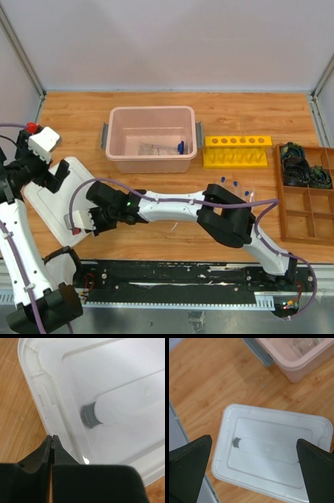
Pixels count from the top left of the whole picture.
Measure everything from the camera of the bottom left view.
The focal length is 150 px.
Q1. Quick sanity check: the white lid at (x=137, y=382) more than 10cm out from the camera? (Y/N)
A1. Y.

Q2. what is distance between pixel (x=102, y=422) and the white lid at (x=137, y=382)
[cm]
A2. 7.4

Q3. What's the z-distance of pixel (x=102, y=422) from the camera? [cm]
A3. 18.9

Q4. Next, the distance between pixel (x=144, y=363) and pixel (x=127, y=346). [cm]
A4. 3.4

Q5. Estimate the distance from the camera to pixel (x=144, y=363). [cm]
A5. 21.2

Q6. Distance of pixel (x=69, y=345) relative to pixel (x=86, y=377)? [cm]
A6. 4.1

Q7. How far is pixel (x=69, y=345) from me, looking through this camera? [cm]
A7. 16.7

Q8. Work out which of pixel (x=127, y=346) and pixel (x=34, y=371) is closer to the camera.
A8. pixel (x=34, y=371)

